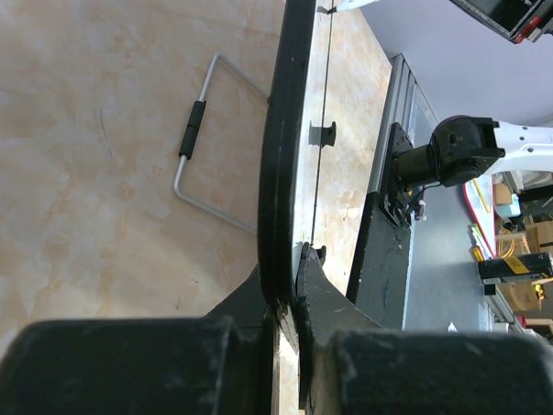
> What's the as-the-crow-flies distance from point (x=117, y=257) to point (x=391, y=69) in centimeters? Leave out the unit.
63.7
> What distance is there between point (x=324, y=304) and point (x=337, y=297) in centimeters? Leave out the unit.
0.7
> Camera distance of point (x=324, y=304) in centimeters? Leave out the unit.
8.6
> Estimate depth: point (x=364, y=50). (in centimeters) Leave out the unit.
60.9
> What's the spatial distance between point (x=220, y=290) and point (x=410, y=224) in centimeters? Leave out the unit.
39.8
